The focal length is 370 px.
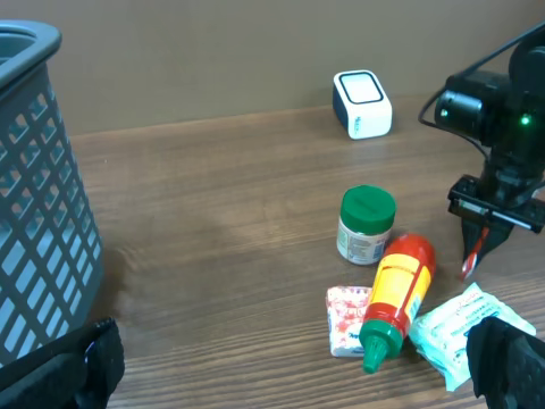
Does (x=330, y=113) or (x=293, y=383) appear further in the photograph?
(x=330, y=113)

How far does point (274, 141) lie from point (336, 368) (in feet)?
1.45

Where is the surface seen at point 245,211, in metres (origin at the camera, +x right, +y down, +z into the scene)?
(-0.039, 0.011, 0.562)

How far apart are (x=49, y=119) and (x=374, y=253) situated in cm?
37.2

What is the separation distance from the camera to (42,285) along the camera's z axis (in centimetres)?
32.6

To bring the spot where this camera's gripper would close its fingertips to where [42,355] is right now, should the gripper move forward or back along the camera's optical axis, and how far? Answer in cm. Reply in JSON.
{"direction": "back", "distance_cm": 2.1}

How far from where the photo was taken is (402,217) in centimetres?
53.4

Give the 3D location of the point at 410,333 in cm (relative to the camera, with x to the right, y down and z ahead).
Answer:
(14.6, 13.6, 37.8)

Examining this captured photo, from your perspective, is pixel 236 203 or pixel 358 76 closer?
pixel 236 203

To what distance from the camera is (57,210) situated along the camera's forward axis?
0.35 metres

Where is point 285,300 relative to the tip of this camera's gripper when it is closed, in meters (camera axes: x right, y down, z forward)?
(0.010, 0.081, 0.346)

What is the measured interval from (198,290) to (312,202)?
21.7 centimetres

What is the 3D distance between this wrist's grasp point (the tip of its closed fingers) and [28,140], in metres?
0.30

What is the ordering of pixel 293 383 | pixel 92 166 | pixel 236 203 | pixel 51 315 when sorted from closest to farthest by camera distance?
pixel 51 315
pixel 293 383
pixel 236 203
pixel 92 166

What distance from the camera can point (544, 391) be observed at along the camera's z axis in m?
0.07

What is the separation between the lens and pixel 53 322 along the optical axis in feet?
1.14

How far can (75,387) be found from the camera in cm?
8.2

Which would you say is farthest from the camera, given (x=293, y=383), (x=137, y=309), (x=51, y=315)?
(x=137, y=309)

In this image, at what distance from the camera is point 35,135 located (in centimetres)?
31.7

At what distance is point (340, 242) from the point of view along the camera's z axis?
47.2cm

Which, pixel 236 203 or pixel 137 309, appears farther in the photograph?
pixel 236 203

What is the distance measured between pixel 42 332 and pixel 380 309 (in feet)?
1.00

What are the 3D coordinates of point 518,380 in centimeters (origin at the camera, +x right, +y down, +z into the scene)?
(5.3, 3.8, 7.5)

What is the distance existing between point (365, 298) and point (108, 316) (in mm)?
297

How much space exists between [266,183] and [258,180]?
17mm

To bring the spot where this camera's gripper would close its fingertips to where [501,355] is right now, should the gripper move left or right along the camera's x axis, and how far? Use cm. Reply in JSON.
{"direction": "right", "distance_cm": 4.7}

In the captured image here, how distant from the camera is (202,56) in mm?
703
